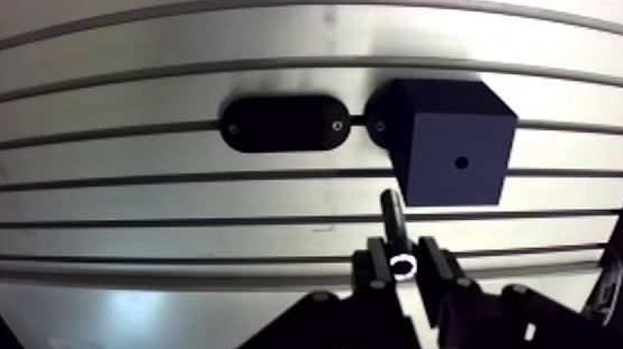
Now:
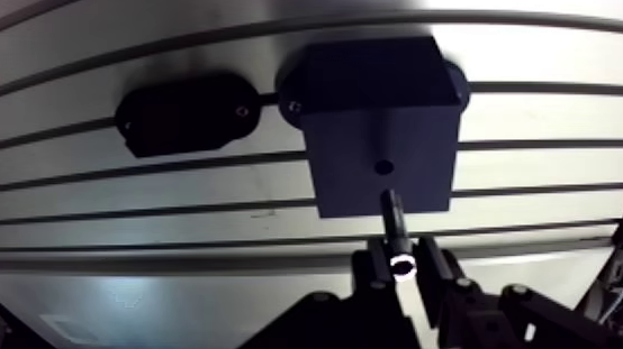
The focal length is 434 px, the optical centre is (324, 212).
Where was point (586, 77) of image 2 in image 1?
[582, 119]
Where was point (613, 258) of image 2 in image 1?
[600, 282]
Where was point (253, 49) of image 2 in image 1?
[351, 78]
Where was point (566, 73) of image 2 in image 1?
[569, 115]
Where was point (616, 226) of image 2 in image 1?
[602, 251]
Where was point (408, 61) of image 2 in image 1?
[473, 93]
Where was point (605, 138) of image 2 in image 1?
[594, 170]
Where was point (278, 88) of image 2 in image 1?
[366, 111]
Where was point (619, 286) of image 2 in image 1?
[606, 307]
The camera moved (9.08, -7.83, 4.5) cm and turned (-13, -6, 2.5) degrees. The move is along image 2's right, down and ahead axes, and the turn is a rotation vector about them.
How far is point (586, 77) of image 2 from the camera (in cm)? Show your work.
In image 1: (582, 119)
Lens distortion: too large to triangulate
Estimated depth ≈ 23.9 cm
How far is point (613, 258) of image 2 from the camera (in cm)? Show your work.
In image 1: (600, 282)
Lens distortion: too large to triangulate
Estimated depth ≈ 38.1 cm
